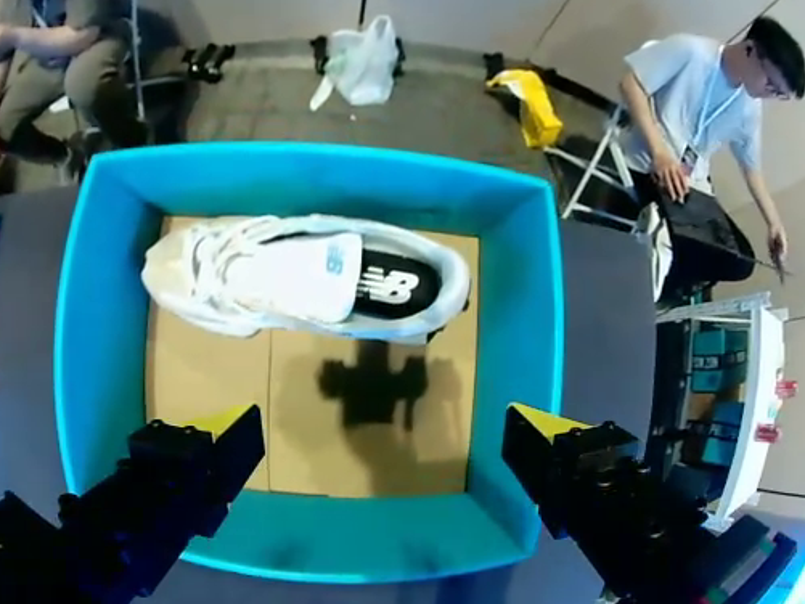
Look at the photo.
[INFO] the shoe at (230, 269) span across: 0.08 m
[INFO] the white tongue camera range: 0.23 m
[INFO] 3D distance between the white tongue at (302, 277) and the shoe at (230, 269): 0.06 m
